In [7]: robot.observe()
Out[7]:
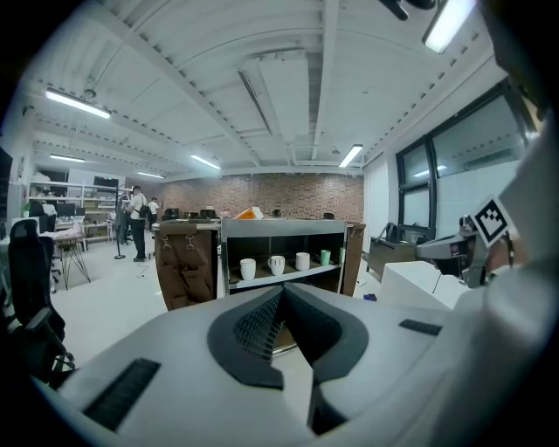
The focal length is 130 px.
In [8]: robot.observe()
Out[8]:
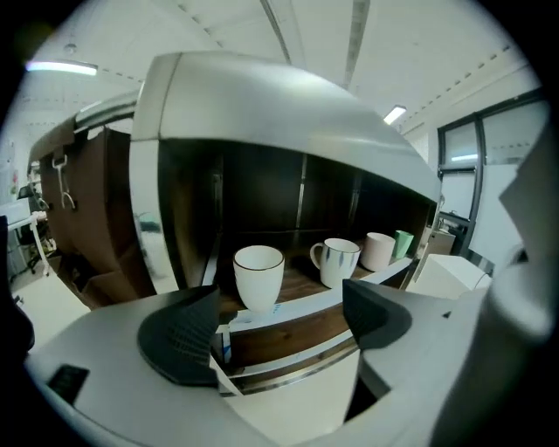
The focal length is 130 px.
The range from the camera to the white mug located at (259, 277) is 0.17 m.
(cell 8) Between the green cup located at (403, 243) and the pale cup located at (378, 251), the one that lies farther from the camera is the green cup.
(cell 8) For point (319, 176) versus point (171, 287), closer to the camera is point (171, 287).
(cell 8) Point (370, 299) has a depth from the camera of 0.05 m.
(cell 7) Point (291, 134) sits 2.16 m from the camera.
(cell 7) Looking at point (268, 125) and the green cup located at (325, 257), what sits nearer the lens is the green cup located at (325, 257).
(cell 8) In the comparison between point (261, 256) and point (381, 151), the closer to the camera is point (381, 151).
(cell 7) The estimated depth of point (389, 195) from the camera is 2.53 m.
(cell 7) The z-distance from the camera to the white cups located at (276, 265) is 0.67 m.
